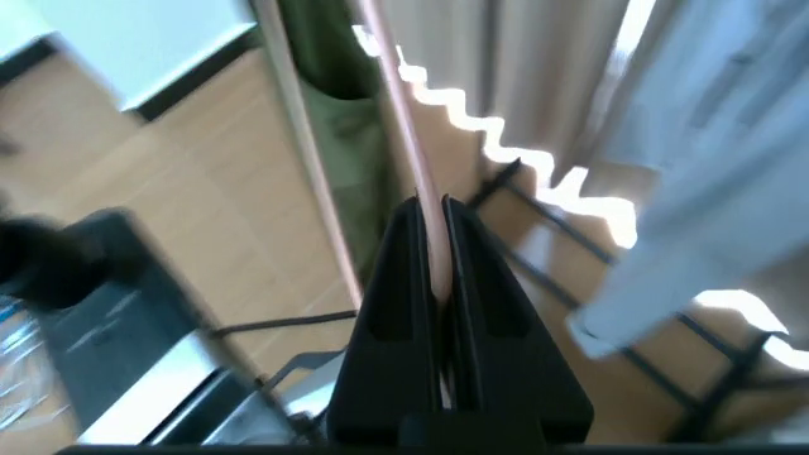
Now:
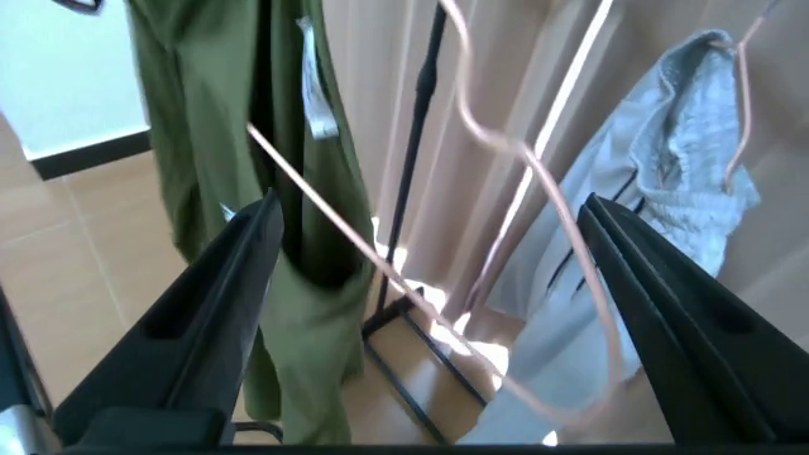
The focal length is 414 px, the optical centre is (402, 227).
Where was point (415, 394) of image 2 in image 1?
[532, 260]
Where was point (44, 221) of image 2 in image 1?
[160, 163]
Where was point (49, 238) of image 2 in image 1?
[169, 177]
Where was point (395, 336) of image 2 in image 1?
[500, 207]
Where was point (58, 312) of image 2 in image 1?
[199, 239]
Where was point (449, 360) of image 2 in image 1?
[563, 222]
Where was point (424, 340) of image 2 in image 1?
[530, 206]
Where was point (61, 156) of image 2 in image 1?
[150, 99]
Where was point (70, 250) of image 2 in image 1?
[189, 185]
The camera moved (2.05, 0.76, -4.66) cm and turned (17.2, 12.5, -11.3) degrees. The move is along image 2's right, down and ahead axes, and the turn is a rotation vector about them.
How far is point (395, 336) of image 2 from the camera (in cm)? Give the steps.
Match in image 1: (500, 207)
Lens distortion: small
Corrected for the turn = (500, 207) rotated by (-17.2, -12.5, 11.3) degrees = (399, 343)
Disparity in y = 343 − 336 = 7 px, too small to triangulate
Depth ≈ 124.0 cm
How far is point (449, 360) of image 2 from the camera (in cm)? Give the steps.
Match in image 1: (563, 222)
Lens distortion: small
Corrected for the turn = (563, 222) rotated by (-17.2, -12.5, 11.3) degrees = (457, 369)
Disparity in y = 369 − 360 = 9 px, too small to triangulate
Depth ≈ 119.6 cm
